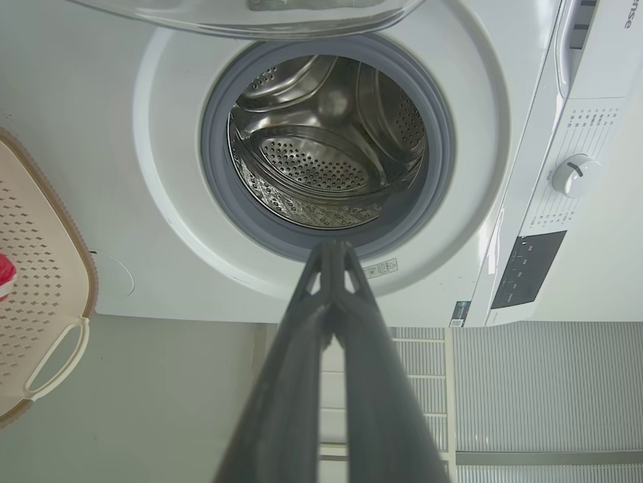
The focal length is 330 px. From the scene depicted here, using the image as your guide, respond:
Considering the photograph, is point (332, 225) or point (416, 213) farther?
point (332, 225)

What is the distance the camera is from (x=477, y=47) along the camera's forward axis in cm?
34.9

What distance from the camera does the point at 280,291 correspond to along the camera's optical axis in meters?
0.590

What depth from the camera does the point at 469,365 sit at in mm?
1802

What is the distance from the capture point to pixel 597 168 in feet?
1.356

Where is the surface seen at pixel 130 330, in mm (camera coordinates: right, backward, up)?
(-459, -814, -214)

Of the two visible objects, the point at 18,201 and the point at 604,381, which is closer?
the point at 18,201

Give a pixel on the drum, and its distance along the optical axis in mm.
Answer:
[327,168], 861 mm

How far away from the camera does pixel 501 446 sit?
1.660m

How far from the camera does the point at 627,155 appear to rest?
0.422 meters

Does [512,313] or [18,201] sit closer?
[18,201]

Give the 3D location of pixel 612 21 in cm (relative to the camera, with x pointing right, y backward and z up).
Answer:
(31.2, -31.6, 23.7)

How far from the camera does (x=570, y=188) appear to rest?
0.420 meters

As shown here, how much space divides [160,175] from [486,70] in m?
0.450

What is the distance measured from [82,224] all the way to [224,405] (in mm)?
1124

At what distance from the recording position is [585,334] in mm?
1678

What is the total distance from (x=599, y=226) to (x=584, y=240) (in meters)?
0.032

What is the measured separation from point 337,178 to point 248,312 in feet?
1.413
